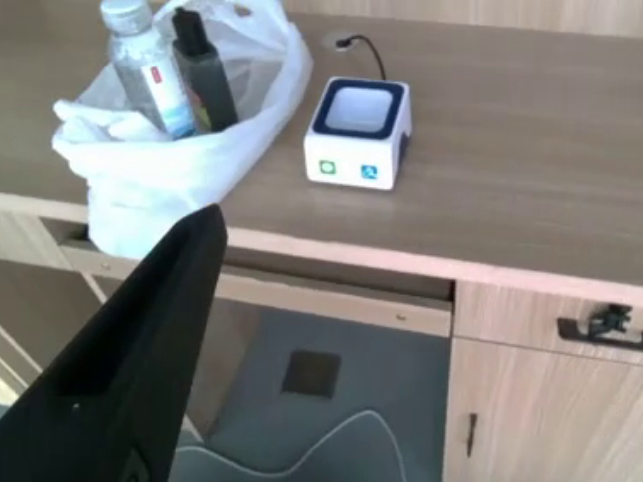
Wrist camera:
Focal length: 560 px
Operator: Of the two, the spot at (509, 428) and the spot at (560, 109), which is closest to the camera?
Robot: The spot at (560, 109)
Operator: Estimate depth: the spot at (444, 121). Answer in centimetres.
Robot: 66.9 centimetres
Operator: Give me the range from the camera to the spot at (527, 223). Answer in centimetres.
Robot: 54.6 centimetres
